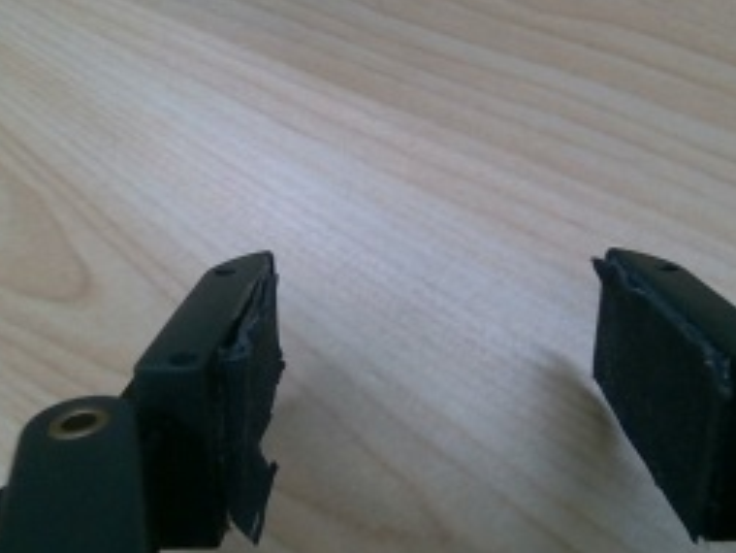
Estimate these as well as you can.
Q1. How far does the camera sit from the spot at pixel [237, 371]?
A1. 7.2 centimeters

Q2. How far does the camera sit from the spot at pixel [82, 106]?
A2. 15.0 centimeters

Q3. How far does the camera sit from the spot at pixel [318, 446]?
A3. 11.1 centimeters

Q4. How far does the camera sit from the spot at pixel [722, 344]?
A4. 6.6 centimeters

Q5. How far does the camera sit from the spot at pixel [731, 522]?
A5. 6.9 centimeters

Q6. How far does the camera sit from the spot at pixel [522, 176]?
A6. 13.7 centimeters

